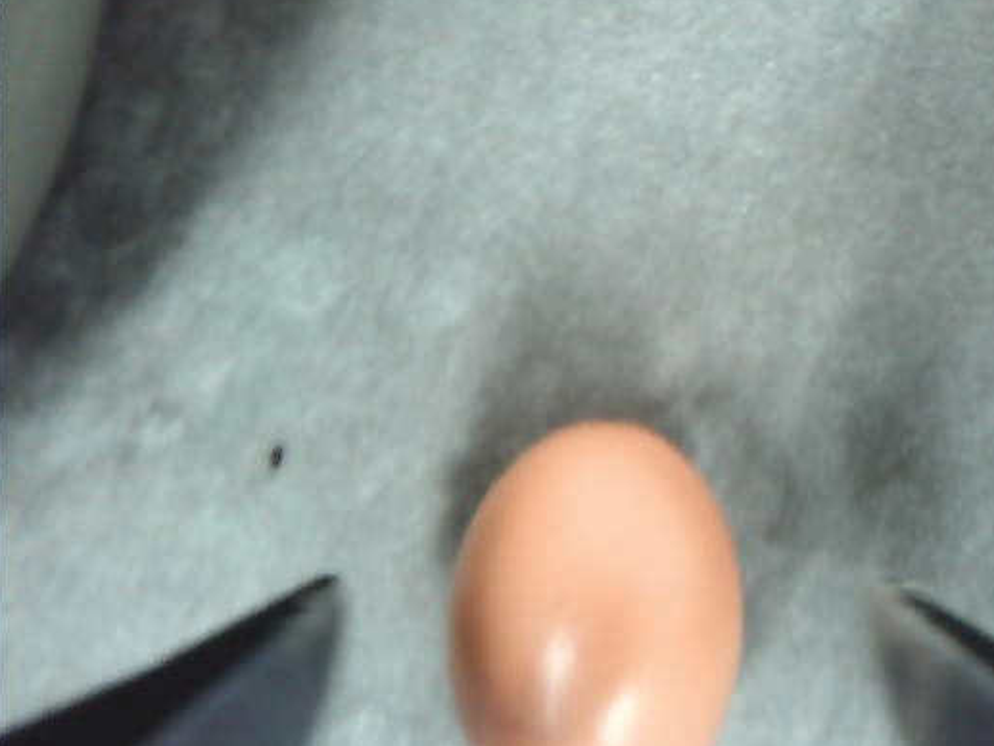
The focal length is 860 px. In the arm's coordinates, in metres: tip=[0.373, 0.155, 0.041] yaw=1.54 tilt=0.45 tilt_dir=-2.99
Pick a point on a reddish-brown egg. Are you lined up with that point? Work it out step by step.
Reddish-brown egg: at (593, 628)
Going straight down, the gripper lands at: (630, 638)
Error right in the picture ~ -0.004 m
Error up in the picture ~ 0.002 m
Picture right, in the arm's axes = (cos(yaw), sin(yaw)) = (cos(1.54), sin(1.54)) = (0.031, 1.000)
Picture up, in the arm's axes = (-sin(yaw), cos(yaw)) = (-1.000, 0.031)
Move = error right * picture right + error up * picture up = -0.004 * (0.031, 1.000) + 0.002 * (-1.000, 0.031) = (-0.002, -0.004) m
New position = tip + move = (0.373, 0.155) + (-0.002, -0.004) = (0.371, 0.151) m
Length of the move = sqrt((-0.002)**2 + (-0.004)**2) = 0.004 m
Lined up (within 0.02 m)? 0.004 < 0.02, so yes
